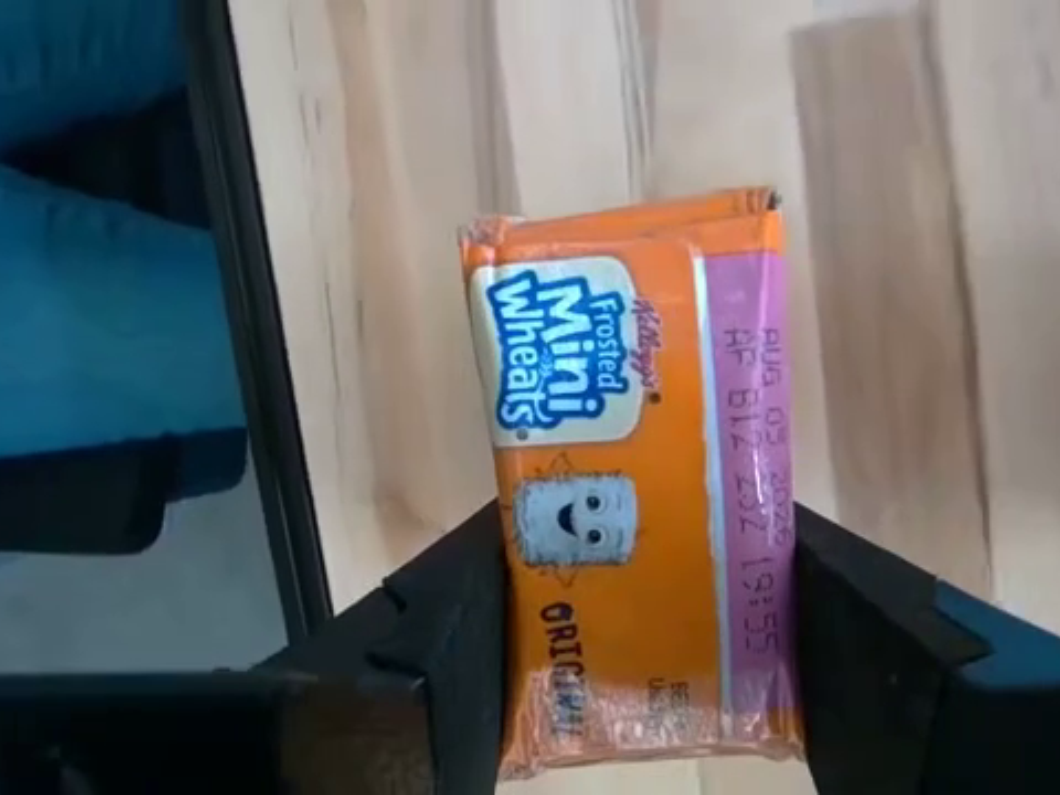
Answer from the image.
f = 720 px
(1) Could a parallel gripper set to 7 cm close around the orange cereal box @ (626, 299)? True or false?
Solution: True
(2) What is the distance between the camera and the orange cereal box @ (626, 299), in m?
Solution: About 0.083 m
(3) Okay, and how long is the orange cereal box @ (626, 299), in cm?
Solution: About 6.5 cm
